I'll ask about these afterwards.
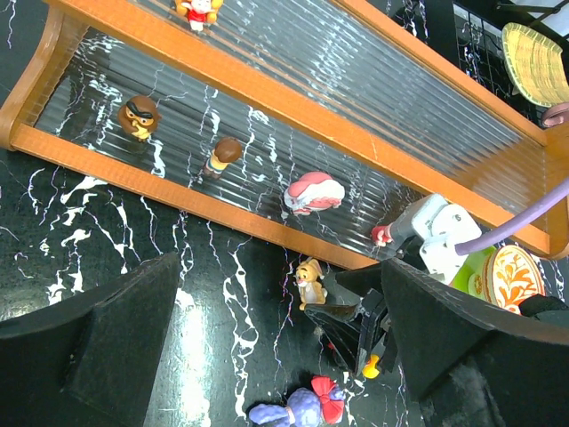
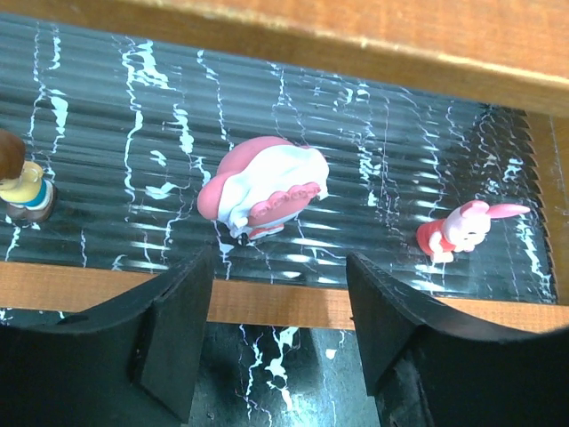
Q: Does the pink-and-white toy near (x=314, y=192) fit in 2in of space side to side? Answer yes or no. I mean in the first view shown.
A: Yes.
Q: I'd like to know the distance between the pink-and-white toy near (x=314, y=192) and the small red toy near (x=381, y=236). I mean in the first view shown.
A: 4.8in.
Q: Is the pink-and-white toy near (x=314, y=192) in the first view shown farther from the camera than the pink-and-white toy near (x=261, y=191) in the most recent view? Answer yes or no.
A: Yes.
